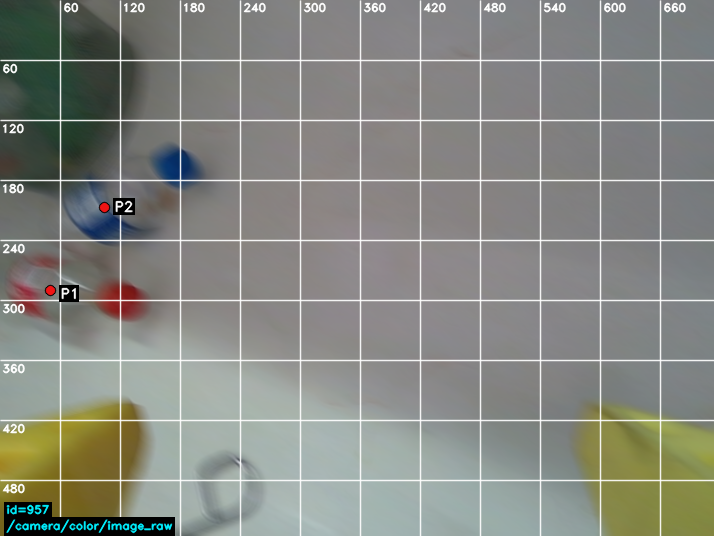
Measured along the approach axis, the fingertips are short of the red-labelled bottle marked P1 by 25.2 cm.
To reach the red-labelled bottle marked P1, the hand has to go left.
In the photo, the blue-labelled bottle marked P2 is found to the left of the gripper.
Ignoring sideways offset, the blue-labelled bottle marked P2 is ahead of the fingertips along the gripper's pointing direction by 28.3 cm.
